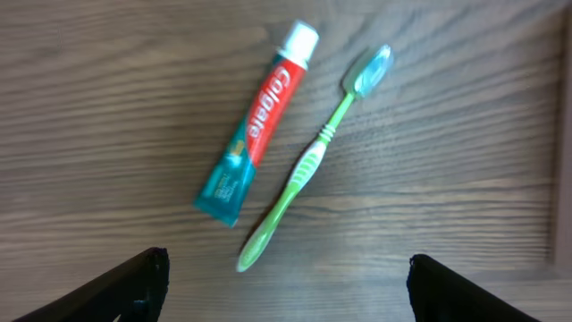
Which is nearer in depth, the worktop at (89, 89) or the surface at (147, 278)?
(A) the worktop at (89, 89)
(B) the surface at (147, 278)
(B) the surface at (147, 278)
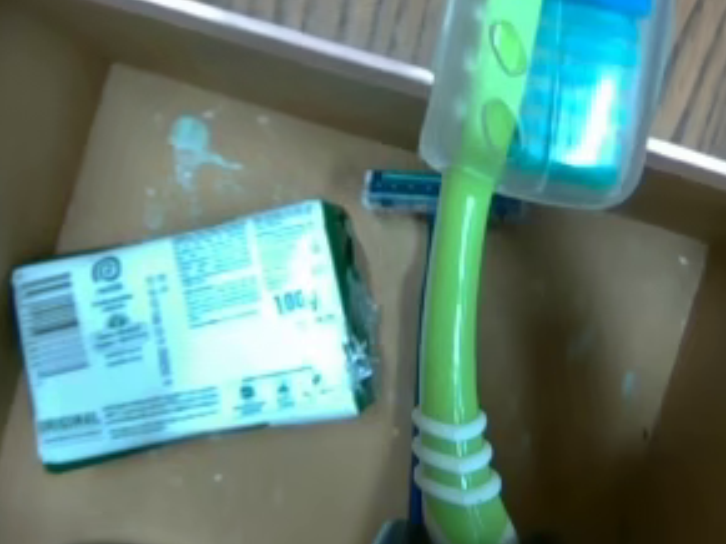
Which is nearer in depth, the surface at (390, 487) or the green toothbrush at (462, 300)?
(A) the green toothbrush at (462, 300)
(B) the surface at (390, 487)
(A) the green toothbrush at (462, 300)
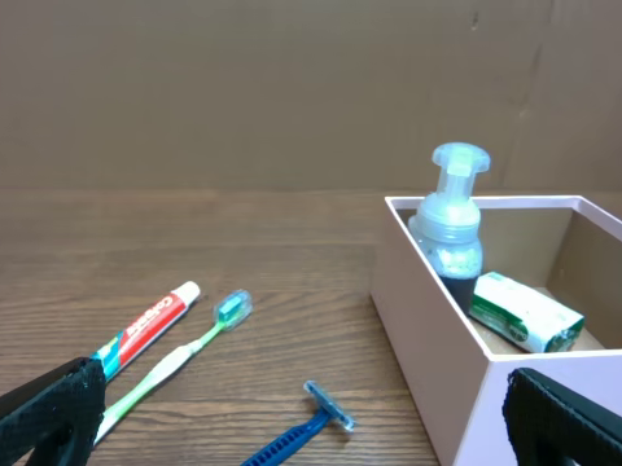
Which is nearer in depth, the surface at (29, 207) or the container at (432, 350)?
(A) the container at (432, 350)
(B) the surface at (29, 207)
(A) the container at (432, 350)
